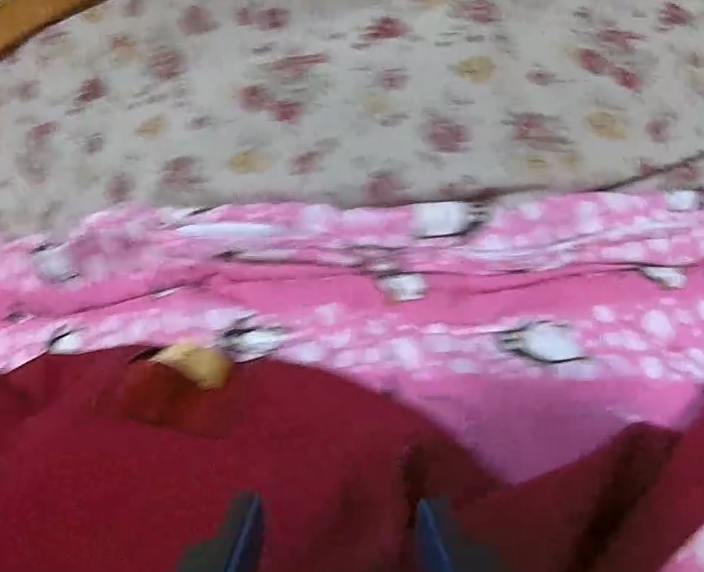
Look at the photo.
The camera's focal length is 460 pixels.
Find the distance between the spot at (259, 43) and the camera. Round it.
33 centimeters.
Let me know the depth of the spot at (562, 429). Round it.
20 centimeters.
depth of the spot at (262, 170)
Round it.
32 centimeters.
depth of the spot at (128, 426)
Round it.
23 centimeters.
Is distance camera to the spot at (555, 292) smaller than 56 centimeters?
Yes.
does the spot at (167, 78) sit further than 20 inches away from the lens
No.
